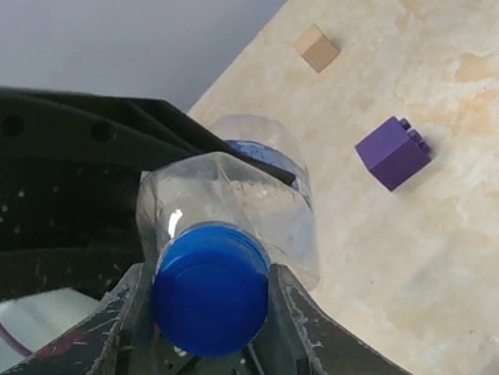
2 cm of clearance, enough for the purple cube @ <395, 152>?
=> no
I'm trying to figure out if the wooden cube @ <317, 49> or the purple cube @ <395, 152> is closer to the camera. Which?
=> purple cube
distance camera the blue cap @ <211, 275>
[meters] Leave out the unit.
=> 0.129
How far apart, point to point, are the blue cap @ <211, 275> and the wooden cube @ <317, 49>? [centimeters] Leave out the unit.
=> 47.7
